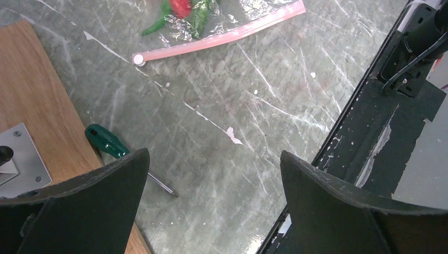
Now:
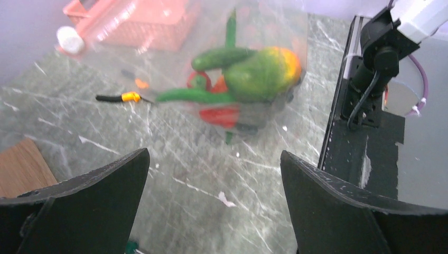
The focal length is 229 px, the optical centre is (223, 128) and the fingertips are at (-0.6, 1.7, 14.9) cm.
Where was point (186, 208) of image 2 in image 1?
[191, 135]
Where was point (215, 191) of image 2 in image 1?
[224, 125]
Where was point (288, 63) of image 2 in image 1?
out of view
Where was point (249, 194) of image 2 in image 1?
[258, 136]
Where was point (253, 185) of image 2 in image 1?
[265, 128]
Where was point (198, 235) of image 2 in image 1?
[200, 163]
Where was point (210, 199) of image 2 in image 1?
[217, 131]
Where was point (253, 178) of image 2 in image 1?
[266, 120]
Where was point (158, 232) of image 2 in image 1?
[161, 152]
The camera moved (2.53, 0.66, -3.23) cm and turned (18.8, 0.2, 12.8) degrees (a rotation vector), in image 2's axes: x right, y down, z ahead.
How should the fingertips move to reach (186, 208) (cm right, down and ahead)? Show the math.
Same point in image 1: (191, 135)
Lens distortion: small, but the parallax is too slight for a reliable depth
Depth ≈ 35.6 cm
Right of the camera = (x − centre x) × depth ÷ focal length = (186 − 223) × 35.6 ÷ 229 = -5.8 cm
Down from the camera = (y − centre y) × depth ÷ focal length = (208 − 128) × 35.6 ÷ 229 = 12.4 cm
From the fingertips = (right, down, depth) − fingertips = (-5.8, 12.4, 35.6) − (-0.6, 1.7, 14.9) = (-5.2, 10.7, 20.7) cm
Would closing now pinch that exact spot? no
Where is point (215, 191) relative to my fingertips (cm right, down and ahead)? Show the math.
Same point in image 1: (224, 125)
Lens distortion: small
With the camera's turn undone = (224, 125) rotated by (-18.8, -0.2, -12.8) degrees = (231, 202)
Disparity in x = 231 − 215 = 16 px
Pixels from centre = 231 − 223 = 8 px
Depth = (focal length × move right − pixels from centre × move ahead) ÷ disparity = (229 × 2.53 − 8 × (-3.23)) ÷ 16 = (579.37 − (-25.84)) ÷ 16 = 605.21 ÷ 16 = 37.8 cm
Right of the camera = (x − centre x) × depth ÷ focal length = (215 − 223) × 37.8 ÷ 229 = -1.3 cm
Down from the camera = (y − centre y) × depth ÷ focal length = (191 − 128) × 37.8 ÷ 229 = 10.4 cm
From the fingertips = (right, down, depth) − fingertips = (-1.3, 10.4, 37.8) − (-0.6, 1.7, 14.9) = (-0.7, 8.7, 22.9) cm
Would closing now pinch that exact spot? no
